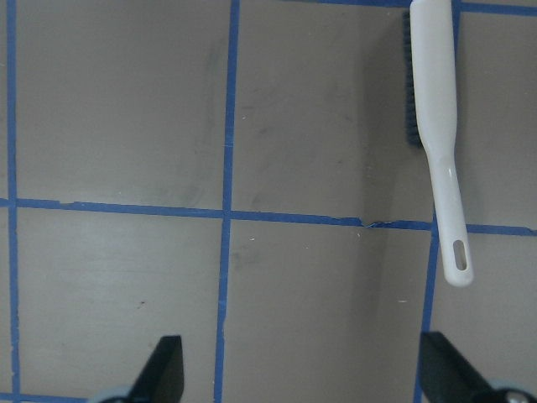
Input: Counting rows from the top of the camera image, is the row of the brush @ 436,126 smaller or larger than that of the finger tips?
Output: smaller
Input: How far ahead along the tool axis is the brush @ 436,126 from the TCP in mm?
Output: 225 mm
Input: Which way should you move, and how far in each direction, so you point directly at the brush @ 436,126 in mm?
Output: 148 mm right / 111 mm up
